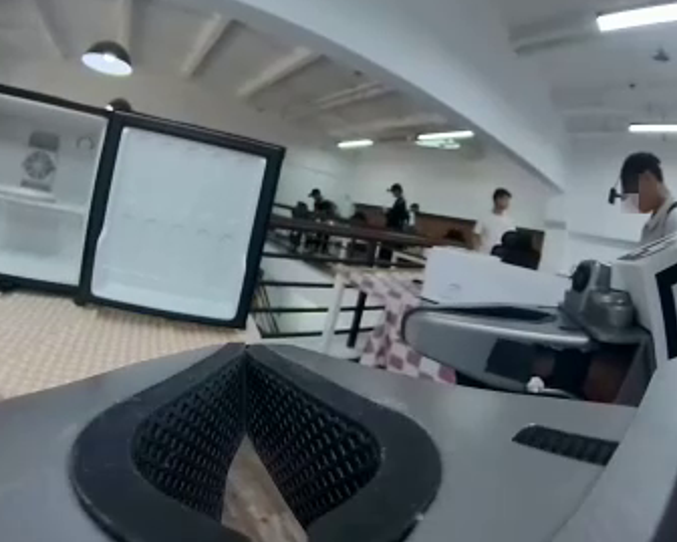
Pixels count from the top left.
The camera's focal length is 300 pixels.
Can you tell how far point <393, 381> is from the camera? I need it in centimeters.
Roughly 8.9 cm

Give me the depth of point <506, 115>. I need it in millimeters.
Roughly 3073 mm

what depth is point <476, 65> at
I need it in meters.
Roughly 2.565 m

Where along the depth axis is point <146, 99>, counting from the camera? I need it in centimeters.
Roughly 337.5 cm

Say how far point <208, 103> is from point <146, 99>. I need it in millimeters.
Roughly 1011 mm

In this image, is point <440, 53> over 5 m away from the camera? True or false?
False

